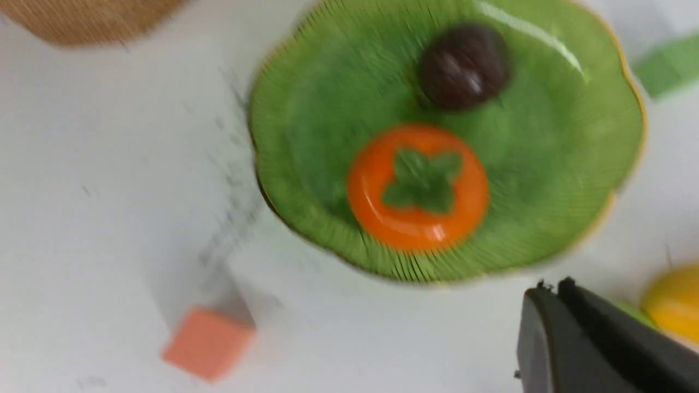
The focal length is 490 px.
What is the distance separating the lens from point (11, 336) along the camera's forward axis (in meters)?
0.321

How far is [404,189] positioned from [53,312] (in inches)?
9.61

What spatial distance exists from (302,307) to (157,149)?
155 mm

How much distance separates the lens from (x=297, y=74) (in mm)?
334

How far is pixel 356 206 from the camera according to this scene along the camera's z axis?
281mm

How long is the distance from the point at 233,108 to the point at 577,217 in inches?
9.77

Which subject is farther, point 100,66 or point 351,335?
point 100,66

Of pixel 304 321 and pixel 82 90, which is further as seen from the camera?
pixel 82 90

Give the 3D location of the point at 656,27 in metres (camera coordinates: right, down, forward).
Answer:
(0.224, -0.135, 0.377)

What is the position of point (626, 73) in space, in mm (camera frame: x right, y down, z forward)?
(171, -84, 319)

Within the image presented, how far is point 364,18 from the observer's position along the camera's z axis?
343 mm

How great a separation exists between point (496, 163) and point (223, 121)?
0.198m

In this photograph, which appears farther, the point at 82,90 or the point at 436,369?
the point at 82,90

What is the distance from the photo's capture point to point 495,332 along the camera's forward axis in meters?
0.318

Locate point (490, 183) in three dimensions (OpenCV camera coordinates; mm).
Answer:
(90, -15, 341)

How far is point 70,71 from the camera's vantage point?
1.234ft

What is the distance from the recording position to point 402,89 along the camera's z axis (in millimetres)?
355

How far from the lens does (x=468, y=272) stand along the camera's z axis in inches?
12.37

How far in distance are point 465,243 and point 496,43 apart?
0.125 meters

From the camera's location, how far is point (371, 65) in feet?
1.153

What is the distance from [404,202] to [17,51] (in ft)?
1.087
